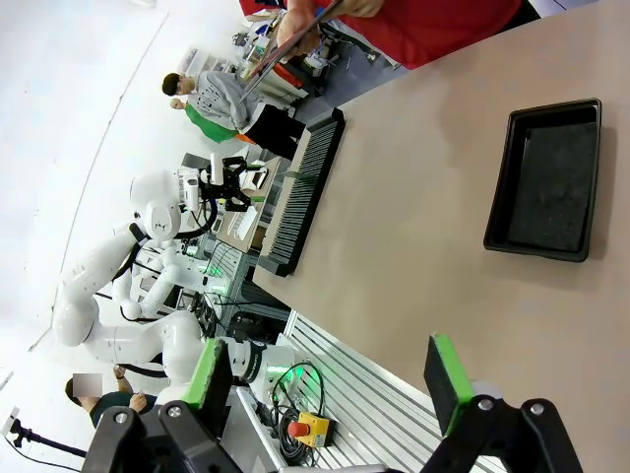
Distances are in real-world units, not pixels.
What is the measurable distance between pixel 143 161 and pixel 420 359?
492.0 centimetres

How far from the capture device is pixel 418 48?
27.25 inches

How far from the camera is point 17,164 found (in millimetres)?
3585

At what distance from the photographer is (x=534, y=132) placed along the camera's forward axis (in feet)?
1.253

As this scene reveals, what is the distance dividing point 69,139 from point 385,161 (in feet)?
16.263

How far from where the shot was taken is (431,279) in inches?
19.59

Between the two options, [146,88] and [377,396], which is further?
[146,88]

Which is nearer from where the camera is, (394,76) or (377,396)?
(377,396)

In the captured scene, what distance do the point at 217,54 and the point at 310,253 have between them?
193.34 inches

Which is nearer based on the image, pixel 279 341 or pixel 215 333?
pixel 279 341

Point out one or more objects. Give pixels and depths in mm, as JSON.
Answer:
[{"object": "tray", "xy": [546, 182], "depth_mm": 348}]

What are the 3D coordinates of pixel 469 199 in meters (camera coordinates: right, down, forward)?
(0.221, -0.065, 0.477)

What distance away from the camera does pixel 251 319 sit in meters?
2.439

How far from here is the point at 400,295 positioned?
0.546 metres

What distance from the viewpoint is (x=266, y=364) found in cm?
99.8

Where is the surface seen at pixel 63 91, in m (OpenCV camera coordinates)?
(-3.555, -2.153, 3.728)

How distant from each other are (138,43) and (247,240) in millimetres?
4097

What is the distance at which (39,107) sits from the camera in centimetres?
360.2
